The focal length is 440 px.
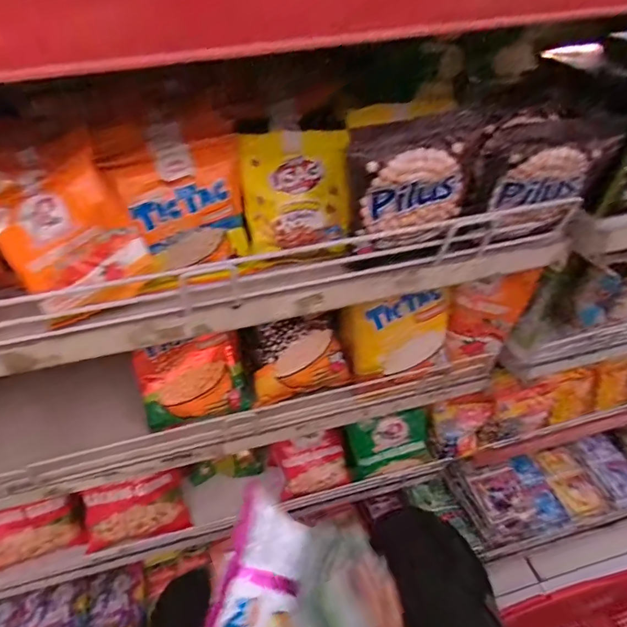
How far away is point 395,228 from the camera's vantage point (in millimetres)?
357

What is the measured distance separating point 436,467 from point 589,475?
445mm

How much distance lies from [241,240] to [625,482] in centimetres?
98.5

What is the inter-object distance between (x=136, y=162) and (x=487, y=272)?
319mm

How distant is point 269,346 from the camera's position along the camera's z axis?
0.490 metres

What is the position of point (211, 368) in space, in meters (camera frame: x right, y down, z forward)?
(-0.114, 0.062, 0.472)

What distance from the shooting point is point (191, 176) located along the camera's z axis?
0.339m

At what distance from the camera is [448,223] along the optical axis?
1.199ft

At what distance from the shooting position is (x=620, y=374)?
0.770 metres

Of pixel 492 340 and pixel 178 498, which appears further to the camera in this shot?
pixel 178 498

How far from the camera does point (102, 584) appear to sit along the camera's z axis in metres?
0.746

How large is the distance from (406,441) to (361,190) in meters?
0.462

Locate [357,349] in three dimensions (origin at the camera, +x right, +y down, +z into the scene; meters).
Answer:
(0.049, 0.044, 0.510)

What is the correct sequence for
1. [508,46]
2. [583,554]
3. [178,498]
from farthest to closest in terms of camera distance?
1. [583,554]
2. [178,498]
3. [508,46]

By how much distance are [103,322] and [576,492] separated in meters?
0.978

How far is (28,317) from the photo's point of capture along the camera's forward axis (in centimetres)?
30.7

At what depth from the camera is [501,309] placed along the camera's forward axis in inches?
19.74

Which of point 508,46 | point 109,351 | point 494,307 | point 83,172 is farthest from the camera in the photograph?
point 494,307

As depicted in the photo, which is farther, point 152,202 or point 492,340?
point 492,340

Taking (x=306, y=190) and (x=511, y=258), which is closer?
(x=306, y=190)

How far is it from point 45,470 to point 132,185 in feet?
1.005

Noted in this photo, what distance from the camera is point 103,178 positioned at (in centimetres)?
31.4

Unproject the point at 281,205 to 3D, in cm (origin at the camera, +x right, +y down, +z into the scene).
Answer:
(-2.7, -8.4, 35.6)
